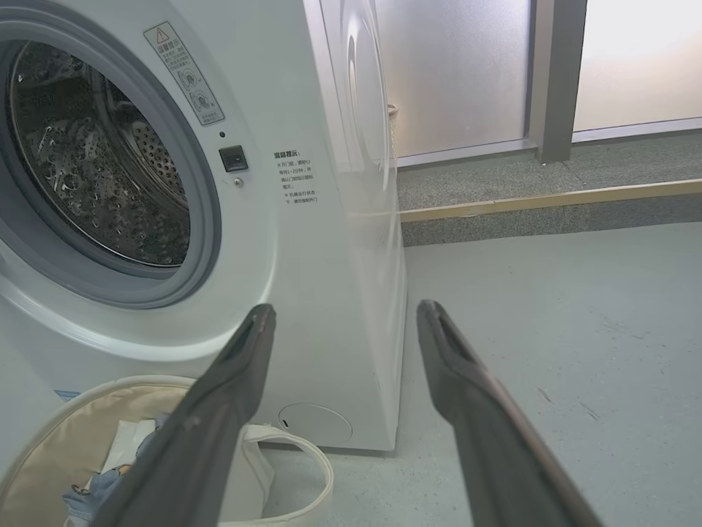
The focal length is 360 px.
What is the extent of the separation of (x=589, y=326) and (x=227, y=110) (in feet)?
2.416

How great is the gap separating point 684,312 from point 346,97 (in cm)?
77.5

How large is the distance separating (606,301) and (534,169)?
0.485 m

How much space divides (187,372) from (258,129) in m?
0.355

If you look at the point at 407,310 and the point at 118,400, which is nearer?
the point at 118,400

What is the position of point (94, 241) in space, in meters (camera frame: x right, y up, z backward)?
(-0.359, 0.031, -0.488)

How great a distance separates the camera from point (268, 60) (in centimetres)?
25.8

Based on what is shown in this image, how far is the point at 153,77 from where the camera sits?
0.961 ft

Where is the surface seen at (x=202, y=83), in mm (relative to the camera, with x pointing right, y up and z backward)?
(-122, 147, -288)

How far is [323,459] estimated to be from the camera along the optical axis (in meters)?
0.378

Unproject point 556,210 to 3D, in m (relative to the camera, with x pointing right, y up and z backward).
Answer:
(0.535, 0.138, -0.937)

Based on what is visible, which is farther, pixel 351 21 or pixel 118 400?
pixel 118 400

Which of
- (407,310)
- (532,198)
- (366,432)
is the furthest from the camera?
(532,198)

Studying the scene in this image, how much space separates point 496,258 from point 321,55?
2.602 feet

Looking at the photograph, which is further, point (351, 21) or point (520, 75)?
point (520, 75)

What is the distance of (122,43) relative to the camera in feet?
0.921

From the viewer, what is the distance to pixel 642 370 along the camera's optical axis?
1.951ft

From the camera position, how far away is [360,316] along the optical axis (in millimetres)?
379

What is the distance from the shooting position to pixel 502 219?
975 millimetres

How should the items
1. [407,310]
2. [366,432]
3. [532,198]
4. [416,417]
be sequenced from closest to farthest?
[366,432]
[416,417]
[407,310]
[532,198]

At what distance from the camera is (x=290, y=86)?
0.265 meters

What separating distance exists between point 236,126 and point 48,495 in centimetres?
50.9

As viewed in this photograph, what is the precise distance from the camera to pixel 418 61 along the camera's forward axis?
3.474 feet
